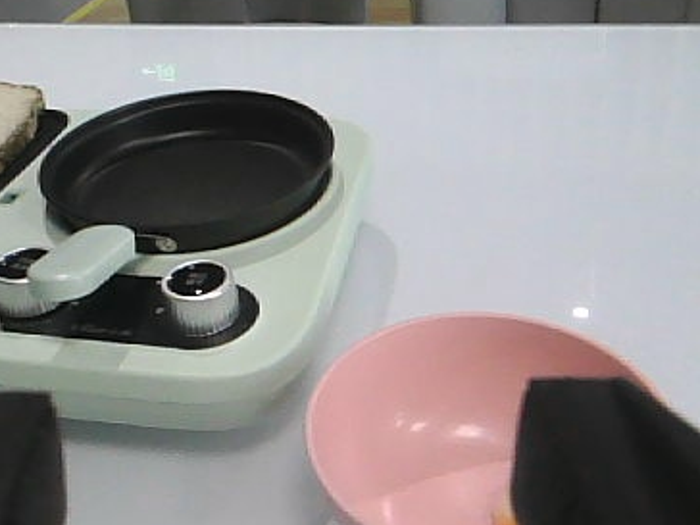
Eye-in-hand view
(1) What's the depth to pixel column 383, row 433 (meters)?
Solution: 0.400 m
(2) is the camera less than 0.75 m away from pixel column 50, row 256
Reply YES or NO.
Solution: YES
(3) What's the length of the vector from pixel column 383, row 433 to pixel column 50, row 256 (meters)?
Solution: 0.157 m
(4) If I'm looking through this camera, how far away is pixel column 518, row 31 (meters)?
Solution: 0.860 m
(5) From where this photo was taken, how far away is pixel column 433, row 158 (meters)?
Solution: 0.660 m
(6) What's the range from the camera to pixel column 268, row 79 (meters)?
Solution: 0.798 m
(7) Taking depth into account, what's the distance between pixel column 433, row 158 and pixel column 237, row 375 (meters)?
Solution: 0.315 m
